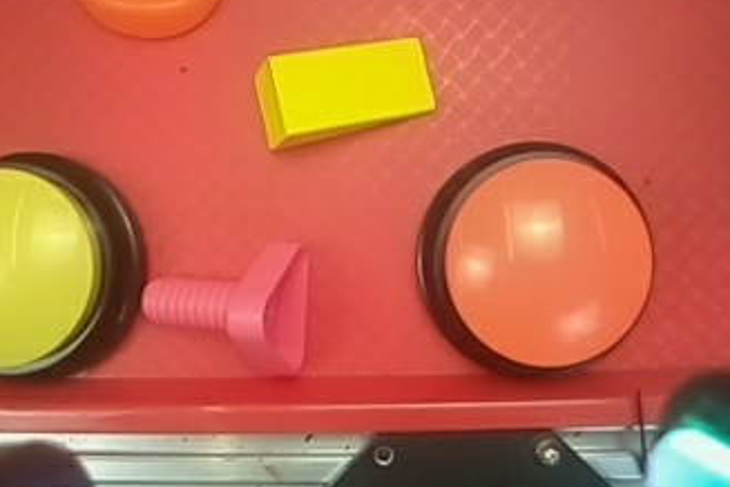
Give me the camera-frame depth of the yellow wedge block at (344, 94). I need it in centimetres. ~27.1 cm
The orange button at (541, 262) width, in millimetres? ~82 mm
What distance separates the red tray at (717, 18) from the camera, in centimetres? ~28.7 cm
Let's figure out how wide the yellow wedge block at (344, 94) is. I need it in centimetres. ~3.1 cm
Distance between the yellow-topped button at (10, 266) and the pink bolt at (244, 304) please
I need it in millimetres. ~87 mm
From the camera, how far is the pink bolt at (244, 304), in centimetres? ~24.6 cm
